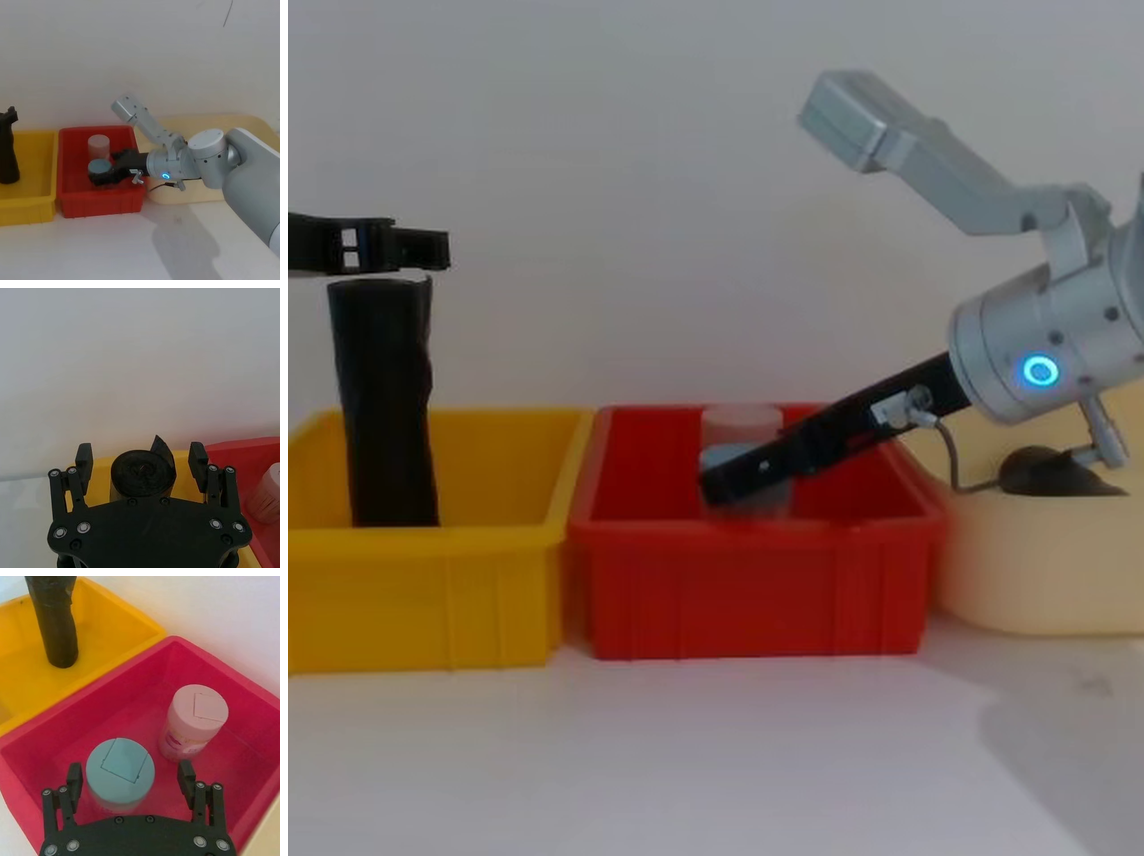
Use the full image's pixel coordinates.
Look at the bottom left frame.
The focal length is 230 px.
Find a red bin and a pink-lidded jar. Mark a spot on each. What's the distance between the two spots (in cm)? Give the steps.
Red bin: pixel (259, 721), depth ≈ 25.3 cm
Pink-lidded jar: pixel (193, 721), depth ≈ 19.8 cm
Difference across the image ≈ 9.1 cm
Depth difference = 25.3 - 19.8 = 5.5 cm
Straight-line distance = √(difference across the image² + depth difference²) = √(9.1² + 5.5²) = 10.6 cm
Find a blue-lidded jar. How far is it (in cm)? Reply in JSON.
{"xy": [120, 772], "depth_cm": 16.6}
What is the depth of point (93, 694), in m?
0.239
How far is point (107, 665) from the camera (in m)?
0.257
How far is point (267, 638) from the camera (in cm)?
25.3
